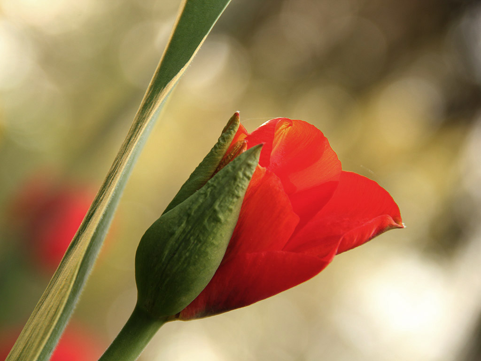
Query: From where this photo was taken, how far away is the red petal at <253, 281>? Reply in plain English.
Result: 153 mm from the camera.
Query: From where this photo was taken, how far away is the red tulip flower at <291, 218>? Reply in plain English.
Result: 155 mm from the camera.
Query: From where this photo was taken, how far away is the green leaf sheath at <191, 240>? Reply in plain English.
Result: 143 mm from the camera.
